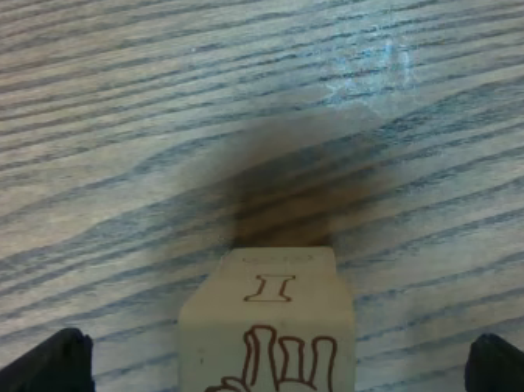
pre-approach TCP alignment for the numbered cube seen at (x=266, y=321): left 0.4cm, up 1.2cm
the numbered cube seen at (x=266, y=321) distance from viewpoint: 8.6cm
